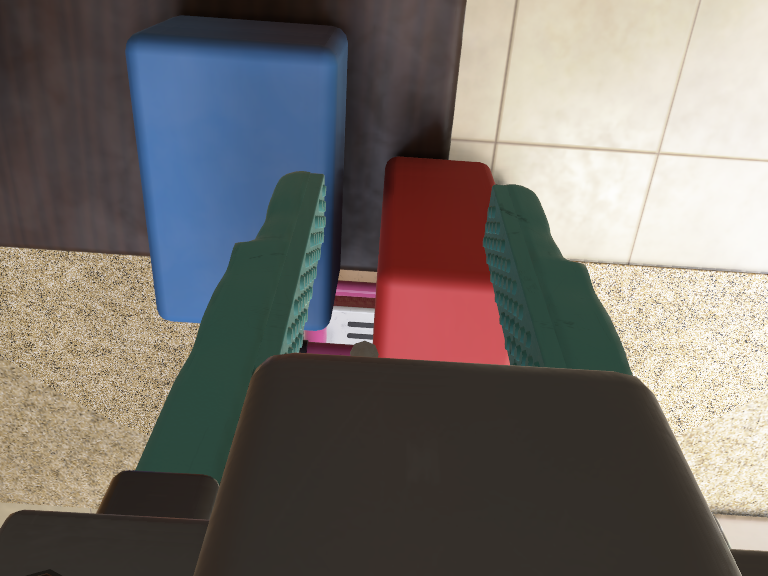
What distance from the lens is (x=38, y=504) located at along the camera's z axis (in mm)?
2024

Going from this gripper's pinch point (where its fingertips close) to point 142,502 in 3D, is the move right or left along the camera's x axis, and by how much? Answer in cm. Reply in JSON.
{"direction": "left", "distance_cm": 3.2}

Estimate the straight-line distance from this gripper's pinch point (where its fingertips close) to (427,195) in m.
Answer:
0.319

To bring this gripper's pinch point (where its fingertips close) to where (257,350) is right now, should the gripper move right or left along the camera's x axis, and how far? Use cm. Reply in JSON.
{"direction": "left", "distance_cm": 2.5}

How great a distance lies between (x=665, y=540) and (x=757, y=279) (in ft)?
5.837

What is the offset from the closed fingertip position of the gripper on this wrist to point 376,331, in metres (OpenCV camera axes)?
(-0.010, 0.046, 0.230)

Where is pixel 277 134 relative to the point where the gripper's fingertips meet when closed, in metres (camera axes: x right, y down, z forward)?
(-0.078, -0.084, 0.280)

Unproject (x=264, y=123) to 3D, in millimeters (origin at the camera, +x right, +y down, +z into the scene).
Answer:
(-80, -111, 444)

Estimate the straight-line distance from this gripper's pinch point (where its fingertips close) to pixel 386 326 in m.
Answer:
0.227

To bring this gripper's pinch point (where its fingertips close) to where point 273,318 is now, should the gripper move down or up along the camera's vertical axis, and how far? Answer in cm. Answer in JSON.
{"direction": "down", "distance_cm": 2.5}

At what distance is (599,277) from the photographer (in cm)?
159.3

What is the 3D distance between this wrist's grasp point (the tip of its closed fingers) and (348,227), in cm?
43.5

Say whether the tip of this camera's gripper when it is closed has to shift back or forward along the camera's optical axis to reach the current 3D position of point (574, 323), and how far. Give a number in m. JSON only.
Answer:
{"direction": "back", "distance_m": 0.055}

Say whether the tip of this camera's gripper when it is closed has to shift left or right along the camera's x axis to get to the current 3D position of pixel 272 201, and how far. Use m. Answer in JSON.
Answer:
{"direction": "left", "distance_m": 0.031}

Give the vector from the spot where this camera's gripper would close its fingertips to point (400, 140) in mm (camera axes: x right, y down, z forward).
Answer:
(8, -105, 392)

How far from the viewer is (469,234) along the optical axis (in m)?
0.426

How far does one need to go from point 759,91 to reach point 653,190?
28.3 cm

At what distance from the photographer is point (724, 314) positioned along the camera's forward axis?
1.634m

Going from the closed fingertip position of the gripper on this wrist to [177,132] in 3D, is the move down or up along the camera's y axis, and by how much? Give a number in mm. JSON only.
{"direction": "up", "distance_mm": 86}

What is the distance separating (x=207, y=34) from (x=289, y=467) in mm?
447
